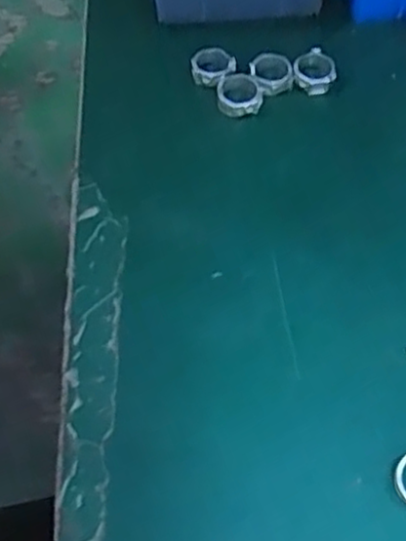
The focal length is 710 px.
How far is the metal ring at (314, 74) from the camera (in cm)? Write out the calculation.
Endpoints: (296, 57), (329, 88)
Actual size ≈ 2.3 cm
Apparent size = sqrt((329 - 296)^2 + (88 - 57)^2) = 45 px
Distance from the camera = focal length * actual size / apparent size = 710 * 2.3 / 45 = 36.3 cm
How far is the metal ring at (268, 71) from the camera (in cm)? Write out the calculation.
Endpoints: (250, 73), (292, 73)
Actual size ≈ 2.2 cm
Apparent size = 292 - 250 = 42 px
Distance from the camera = focal length * actual size / apparent size = 710 * 2.2 / 42 = 37.2 cm
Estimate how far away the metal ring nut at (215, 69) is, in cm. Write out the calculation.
Endpoints: (190, 66), (236, 66)
Actual size ≈ 2.3 cm
Apparent size = 236 - 190 = 46 px
Distance from the camera = focal length * actual size / apparent size = 710 * 2.3 / 46 = 35.5 cm
